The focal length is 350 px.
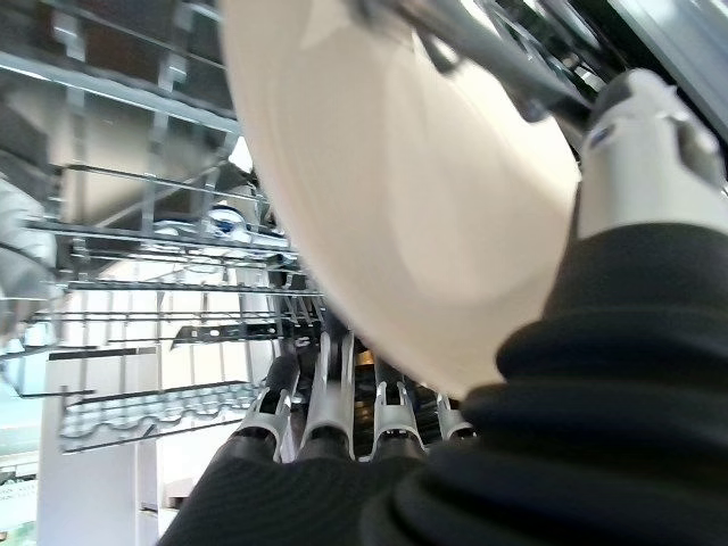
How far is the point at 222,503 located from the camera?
0.196ft

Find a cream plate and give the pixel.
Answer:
(398, 205)
